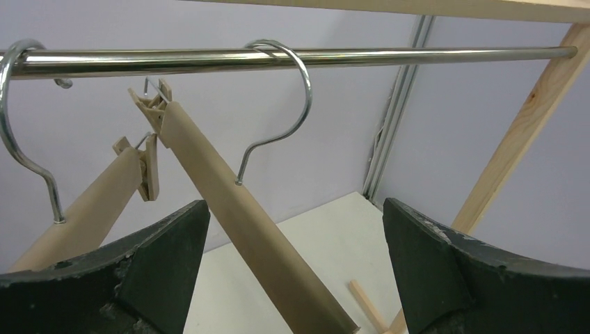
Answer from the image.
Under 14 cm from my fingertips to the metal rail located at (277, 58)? yes
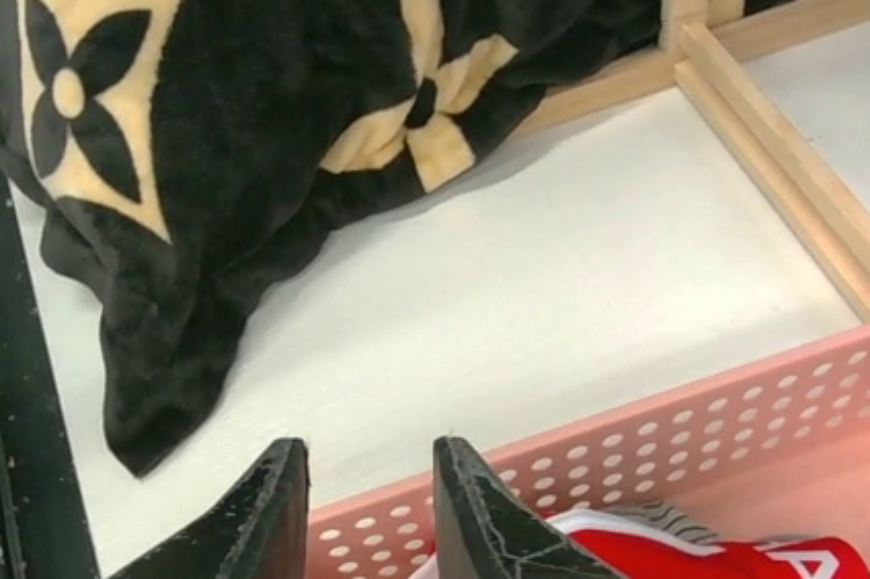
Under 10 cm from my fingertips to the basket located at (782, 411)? no
